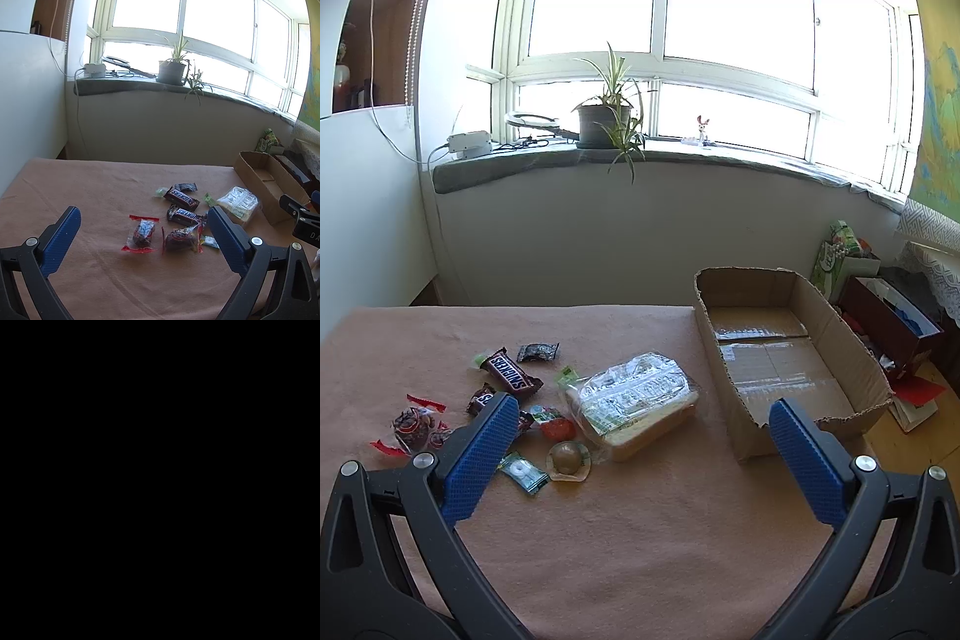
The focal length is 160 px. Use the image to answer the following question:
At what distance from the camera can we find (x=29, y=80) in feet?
1.070

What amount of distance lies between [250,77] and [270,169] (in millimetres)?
1498

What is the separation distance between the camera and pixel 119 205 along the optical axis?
1.043 ft

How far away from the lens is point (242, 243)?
0.224ft

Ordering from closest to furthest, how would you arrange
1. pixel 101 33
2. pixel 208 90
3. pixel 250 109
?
pixel 208 90 < pixel 250 109 < pixel 101 33

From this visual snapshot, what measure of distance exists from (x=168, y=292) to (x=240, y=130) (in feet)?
3.095

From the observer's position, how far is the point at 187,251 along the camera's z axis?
9.77 inches

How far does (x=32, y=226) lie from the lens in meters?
0.216

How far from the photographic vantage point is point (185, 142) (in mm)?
873

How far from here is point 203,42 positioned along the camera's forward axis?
1218mm

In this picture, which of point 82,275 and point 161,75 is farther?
point 161,75

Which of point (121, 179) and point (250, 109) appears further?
point (250, 109)

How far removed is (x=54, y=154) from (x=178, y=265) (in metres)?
0.649

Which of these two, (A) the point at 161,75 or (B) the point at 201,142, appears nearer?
(A) the point at 161,75

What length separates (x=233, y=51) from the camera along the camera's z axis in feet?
4.306

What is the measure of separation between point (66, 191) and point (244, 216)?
39.0 centimetres

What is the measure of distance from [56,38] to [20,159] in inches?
21.52

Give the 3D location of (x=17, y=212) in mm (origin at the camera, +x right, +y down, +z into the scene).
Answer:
(-294, 110, 226)

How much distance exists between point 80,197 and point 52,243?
0.277 meters

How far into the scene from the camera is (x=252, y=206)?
30.6 cm

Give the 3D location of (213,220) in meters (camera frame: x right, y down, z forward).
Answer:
(0.037, 0.041, 0.101)

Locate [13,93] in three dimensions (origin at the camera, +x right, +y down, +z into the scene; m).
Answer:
(-0.380, -0.182, 0.268)

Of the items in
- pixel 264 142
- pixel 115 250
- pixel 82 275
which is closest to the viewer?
pixel 82 275
